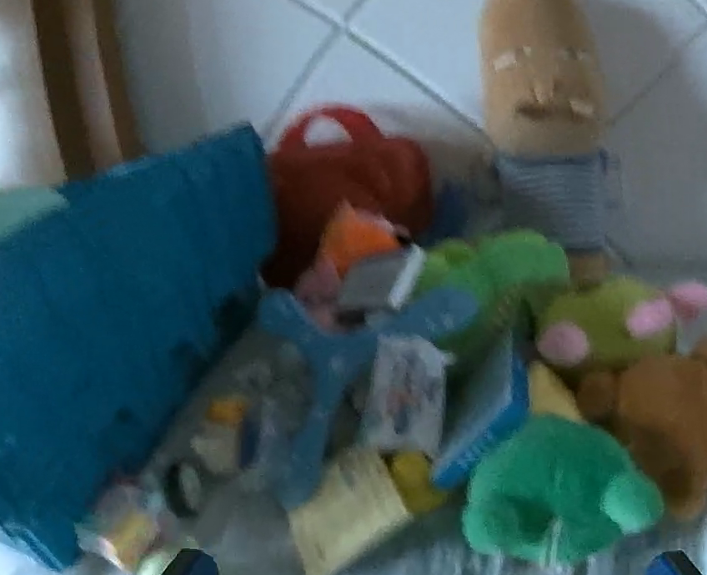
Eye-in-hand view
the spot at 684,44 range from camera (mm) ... 618
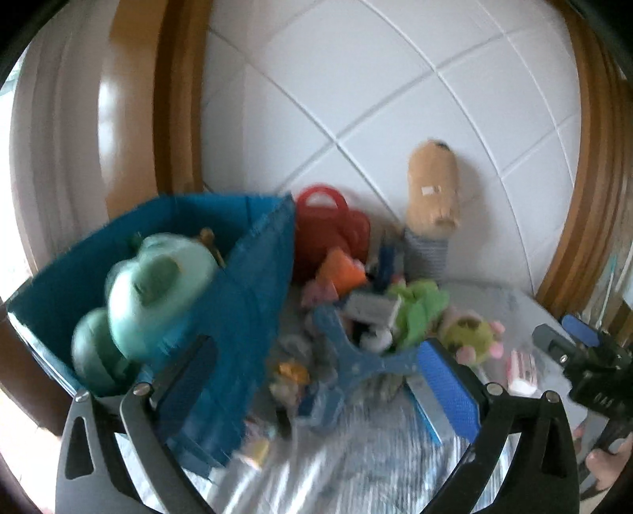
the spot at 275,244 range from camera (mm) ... 406
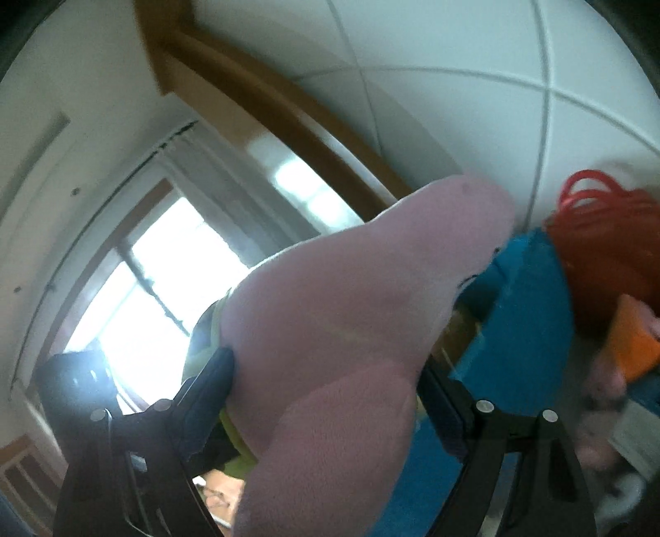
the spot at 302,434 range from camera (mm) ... 72
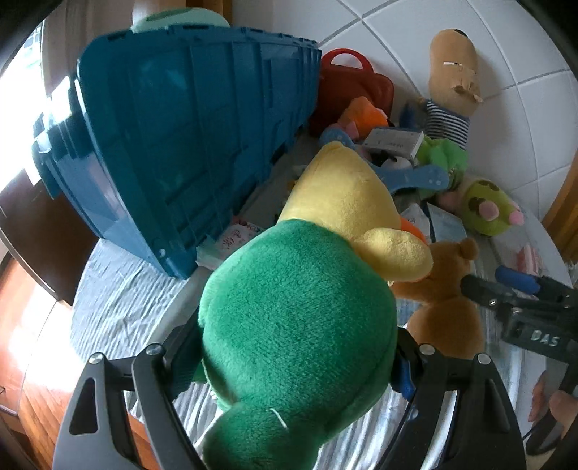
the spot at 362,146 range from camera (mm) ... 409
